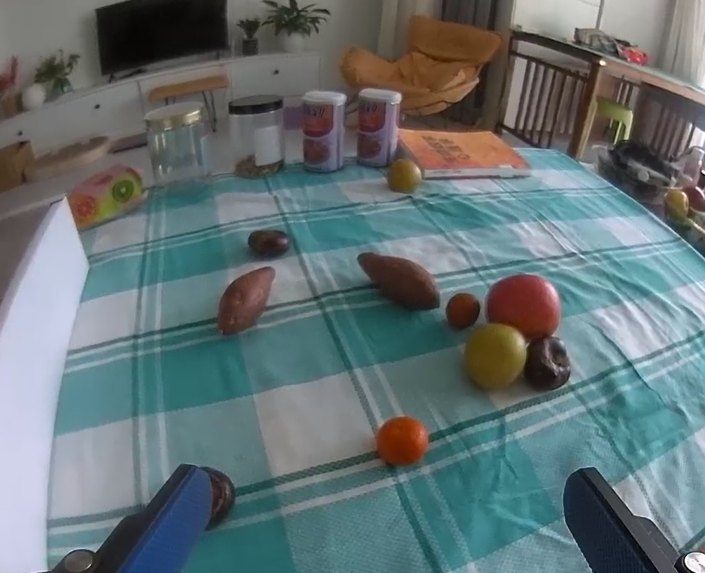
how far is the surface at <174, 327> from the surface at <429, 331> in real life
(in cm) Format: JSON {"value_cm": 24.0}
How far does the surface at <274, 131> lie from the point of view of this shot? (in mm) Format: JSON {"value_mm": 620}
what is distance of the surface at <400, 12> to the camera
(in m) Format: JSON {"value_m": 2.449}
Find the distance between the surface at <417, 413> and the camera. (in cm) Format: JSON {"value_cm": 31.5}
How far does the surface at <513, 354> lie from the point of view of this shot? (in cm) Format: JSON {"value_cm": 31.6}
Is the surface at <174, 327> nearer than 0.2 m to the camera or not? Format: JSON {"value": false}
